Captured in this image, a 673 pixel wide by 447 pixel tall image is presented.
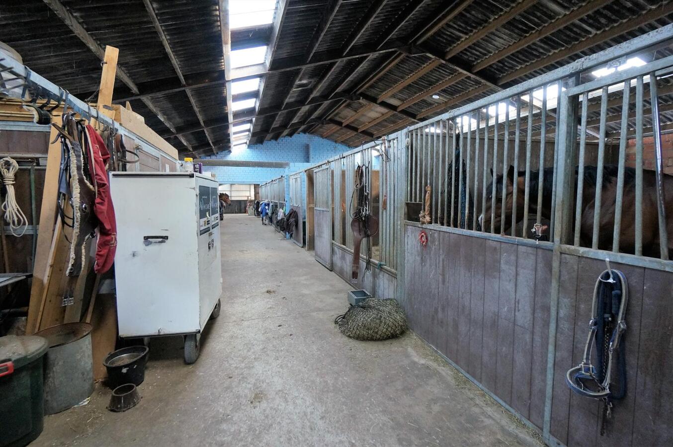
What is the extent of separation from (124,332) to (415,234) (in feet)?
8.71

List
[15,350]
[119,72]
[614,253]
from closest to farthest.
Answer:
[614,253] → [15,350] → [119,72]

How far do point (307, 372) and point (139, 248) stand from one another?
167 cm

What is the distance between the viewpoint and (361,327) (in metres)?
2.97

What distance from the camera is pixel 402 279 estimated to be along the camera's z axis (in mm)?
3264

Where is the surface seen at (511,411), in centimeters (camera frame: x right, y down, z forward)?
(112, 121, 194)

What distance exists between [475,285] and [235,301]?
315 cm

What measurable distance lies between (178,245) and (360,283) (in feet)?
9.04

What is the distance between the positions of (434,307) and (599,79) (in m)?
1.99

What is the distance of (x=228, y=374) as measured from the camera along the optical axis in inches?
95.4

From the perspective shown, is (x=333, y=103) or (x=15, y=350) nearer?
(x=15, y=350)

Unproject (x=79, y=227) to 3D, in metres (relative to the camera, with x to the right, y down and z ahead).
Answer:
(-1.45, 0.02, 1.70)

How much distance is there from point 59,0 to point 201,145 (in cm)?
1144

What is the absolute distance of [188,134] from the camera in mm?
10898

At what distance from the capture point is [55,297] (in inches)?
90.0

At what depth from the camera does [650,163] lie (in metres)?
3.54

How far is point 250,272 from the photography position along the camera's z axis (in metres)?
5.72

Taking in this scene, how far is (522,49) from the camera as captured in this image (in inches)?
208

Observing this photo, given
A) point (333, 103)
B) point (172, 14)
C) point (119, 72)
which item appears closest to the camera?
point (172, 14)

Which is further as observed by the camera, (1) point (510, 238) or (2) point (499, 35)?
(2) point (499, 35)

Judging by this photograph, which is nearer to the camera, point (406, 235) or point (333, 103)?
point (406, 235)

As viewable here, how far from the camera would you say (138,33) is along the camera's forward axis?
3.90 meters

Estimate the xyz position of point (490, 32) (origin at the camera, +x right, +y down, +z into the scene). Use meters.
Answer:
(2.59, -3.22, 5.07)
